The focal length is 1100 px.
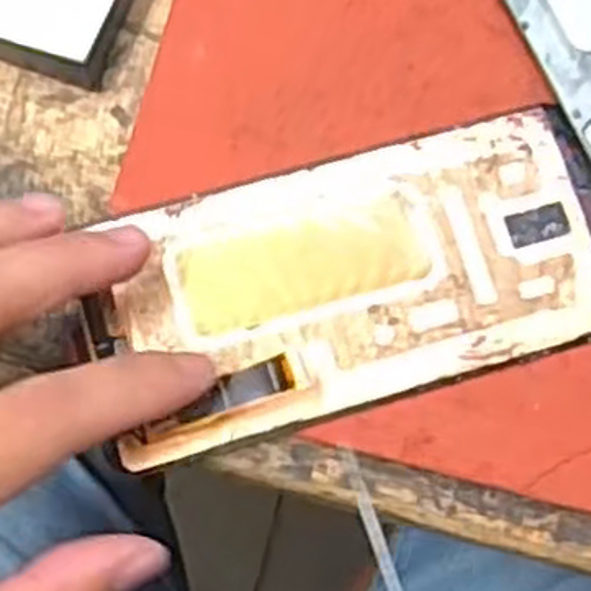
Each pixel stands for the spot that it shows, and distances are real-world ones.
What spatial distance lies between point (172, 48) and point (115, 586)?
6.08 inches

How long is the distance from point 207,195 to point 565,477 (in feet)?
0.415

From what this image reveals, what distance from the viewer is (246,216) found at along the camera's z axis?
0.309 meters

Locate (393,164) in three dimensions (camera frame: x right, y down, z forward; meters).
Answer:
(0.028, -0.038, 0.316)

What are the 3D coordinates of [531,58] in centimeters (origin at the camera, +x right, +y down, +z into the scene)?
(7.0, -7.0, 32.3)

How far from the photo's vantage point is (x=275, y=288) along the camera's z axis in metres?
0.305

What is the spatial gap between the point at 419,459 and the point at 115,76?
14.3 cm

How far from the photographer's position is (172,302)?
0.302 meters

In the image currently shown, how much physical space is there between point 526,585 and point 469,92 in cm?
27.1

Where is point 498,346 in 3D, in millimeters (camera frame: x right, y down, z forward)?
(56, 14, 303)

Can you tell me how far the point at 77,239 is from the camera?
0.872 ft

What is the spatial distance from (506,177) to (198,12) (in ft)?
0.341

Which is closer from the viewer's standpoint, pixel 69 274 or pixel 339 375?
pixel 69 274

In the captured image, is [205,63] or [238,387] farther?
[205,63]

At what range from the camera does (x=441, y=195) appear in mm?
314

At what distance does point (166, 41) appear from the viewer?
0.325 m

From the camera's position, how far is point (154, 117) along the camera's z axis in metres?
0.319

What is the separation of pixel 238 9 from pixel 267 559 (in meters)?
0.707

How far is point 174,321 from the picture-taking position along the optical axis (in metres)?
0.302

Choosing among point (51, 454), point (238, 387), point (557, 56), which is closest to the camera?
point (51, 454)

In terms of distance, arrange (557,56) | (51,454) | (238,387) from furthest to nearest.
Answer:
(557,56)
(238,387)
(51,454)

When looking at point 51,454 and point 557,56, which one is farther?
point 557,56

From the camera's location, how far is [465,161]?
0.316 m
